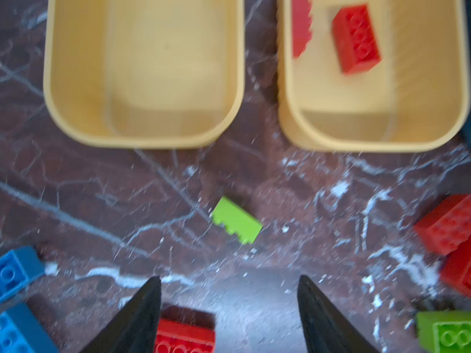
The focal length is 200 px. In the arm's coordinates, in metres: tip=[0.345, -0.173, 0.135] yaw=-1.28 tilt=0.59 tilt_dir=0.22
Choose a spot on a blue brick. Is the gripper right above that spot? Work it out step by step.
Blue brick: at (18, 267)
Spot straight below the gripper: (221, 239)
Offset right in the image ~ -0.197 m
Offset up in the image ~ -0.020 m
Image right, in the arm's axes = (cos(yaw), sin(yaw)) = (cos(-1.28), sin(-1.28)) = (0.287, -0.958)
Image up, in the arm's axes = (-sin(yaw), cos(yaw)) = (0.958, 0.287)
Move = offset right * image right + offset up * image up = -0.197 * (0.287, -0.958) + (-0.020) * (0.958, 0.287) = (-0.076, 0.183) m
Target = tip + move = (0.345, -0.173) + (-0.076, 0.183) = (0.269, 0.010) m
Distance to move = sqrt((-0.076)**2 + 0.183**2) = 0.198 m
Lined up (within 0.02 m)? 0.198 >= 0.02, so no
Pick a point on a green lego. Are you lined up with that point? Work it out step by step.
Green lego: at (228, 215)
Spot straight below the gripper: (221, 239)
Offset right in the image ~ 0.007 m
Offset up in the image ~ 0.027 m
Image right, in the arm's axes = (cos(yaw), sin(yaw)) = (cos(-1.28), sin(-1.28)) = (0.287, -0.958)
Image up, in the arm's axes = (-sin(yaw), cos(yaw)) = (0.958, 0.287)
Move = offset right * image right + offset up * image up = 0.007 * (0.287, -0.958) + 0.027 * (0.958, 0.287) = (0.028, 0.001) m
Target = tip + move = (0.345, -0.173) + (0.028, 0.001) = (0.373, -0.172) m
Distance to move = sqrt(0.028**2 + 0.001**2) = 0.028 m
Lined up (within 0.02 m)? 0.028 >= 0.02, so no
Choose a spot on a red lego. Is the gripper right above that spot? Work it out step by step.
Red lego: at (352, 26)
Spot straight below the gripper: (221, 239)
Offset right in the image ~ 0.144 m
Offset up in the image ~ 0.219 m
Image right, in the arm's axes = (cos(yaw), sin(yaw)) = (cos(-1.28), sin(-1.28)) = (0.287, -0.958)
Image up, in the arm's axes = (-sin(yaw), cos(yaw)) = (0.958, 0.287)
Move = offset right * image right + offset up * image up = 0.144 * (0.287, -0.958) + 0.219 * (0.958, 0.287) = (0.251, -0.075) m
Target = tip + move = (0.345, -0.173) + (0.251, -0.075) = (0.596, -0.248) m
Distance to move = sqrt(0.251**2 + (-0.075)**2) = 0.262 m
Lined up (within 0.02 m)? 0.262 >= 0.02, so no
